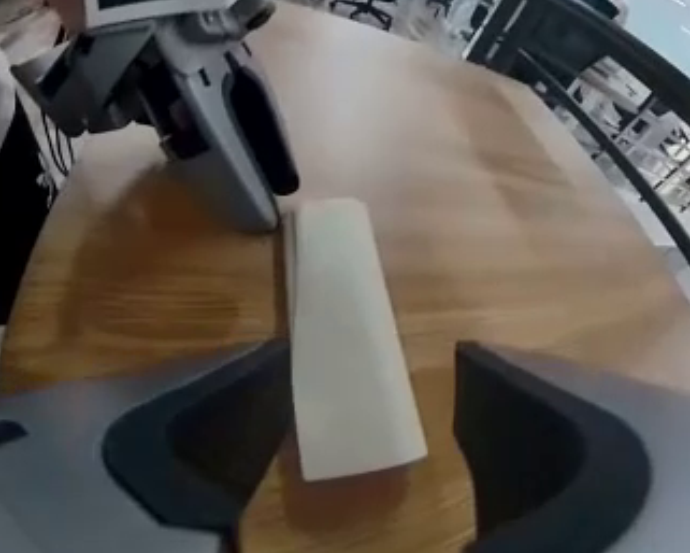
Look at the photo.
Distance, the surface at [572, 29] to the case located at [347, 336]?
Answer:
1.033 m.
How far away from the viewer does the surface at [222, 89] sit?
Answer:
0.146 m.
Which one's further back, the case located at [347, 336] or the surface at [99, 82]?
Answer:
The case located at [347, 336].
depth from camera for the surface at [572, 29]
Answer:
0.603 m.
Give me the depth of the surface at [504, 31].
Answer:
0.878 m.
What depth does the camera see the surface at [259, 179] at?
Answer:
0.173 m.
